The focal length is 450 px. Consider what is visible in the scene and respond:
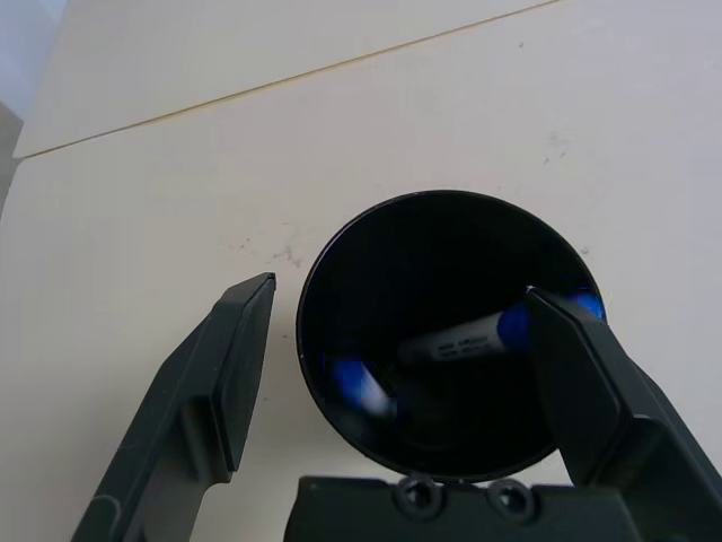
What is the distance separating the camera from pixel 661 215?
0.762 feet

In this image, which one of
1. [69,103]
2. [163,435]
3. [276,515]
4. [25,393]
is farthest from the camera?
[69,103]

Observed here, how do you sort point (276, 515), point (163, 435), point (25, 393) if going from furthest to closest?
point (25, 393), point (276, 515), point (163, 435)

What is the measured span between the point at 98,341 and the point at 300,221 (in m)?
0.160

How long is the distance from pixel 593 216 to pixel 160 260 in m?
0.284

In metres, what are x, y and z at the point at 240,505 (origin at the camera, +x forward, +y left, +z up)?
(0.219, 0.059, -0.114)

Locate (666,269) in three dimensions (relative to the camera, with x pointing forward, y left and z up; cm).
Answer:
(21.9, -15.1, 0.2)

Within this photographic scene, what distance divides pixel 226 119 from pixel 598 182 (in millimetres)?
285

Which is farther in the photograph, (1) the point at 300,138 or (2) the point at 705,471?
(1) the point at 300,138

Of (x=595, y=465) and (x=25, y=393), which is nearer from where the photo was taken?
(x=595, y=465)

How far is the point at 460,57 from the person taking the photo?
32.5cm

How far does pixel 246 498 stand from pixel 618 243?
22.9cm

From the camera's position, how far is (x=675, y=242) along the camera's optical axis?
0.224 m

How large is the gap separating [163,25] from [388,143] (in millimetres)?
324

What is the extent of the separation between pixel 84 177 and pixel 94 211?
4.7 centimetres

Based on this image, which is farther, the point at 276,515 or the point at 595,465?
the point at 276,515

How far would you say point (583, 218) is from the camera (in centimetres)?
24.1

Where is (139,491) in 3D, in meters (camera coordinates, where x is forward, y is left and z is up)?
(0.061, 0.030, -0.030)

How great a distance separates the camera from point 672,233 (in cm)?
22.6

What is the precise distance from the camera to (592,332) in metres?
0.095

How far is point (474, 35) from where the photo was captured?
332 millimetres

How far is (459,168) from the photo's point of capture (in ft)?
0.924

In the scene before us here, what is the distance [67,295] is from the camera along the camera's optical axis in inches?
13.05
